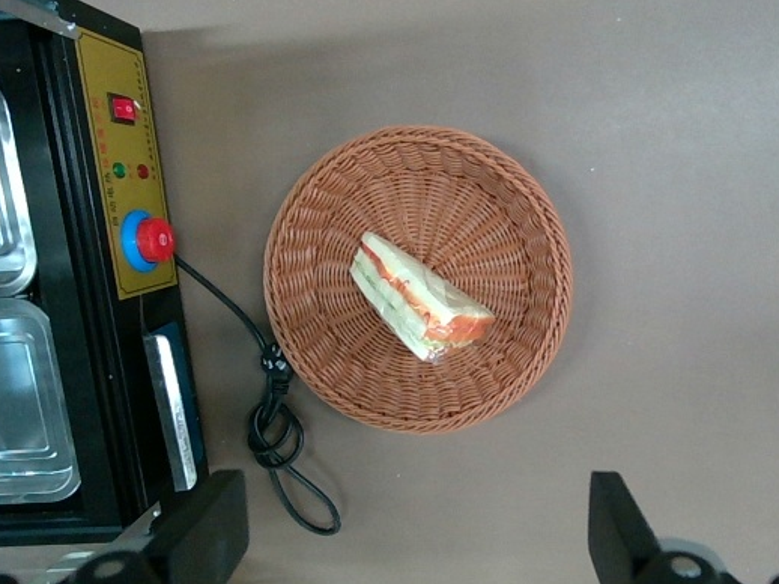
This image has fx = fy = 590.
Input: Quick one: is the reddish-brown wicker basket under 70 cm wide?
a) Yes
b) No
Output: a
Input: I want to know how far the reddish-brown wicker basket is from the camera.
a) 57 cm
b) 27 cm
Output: a
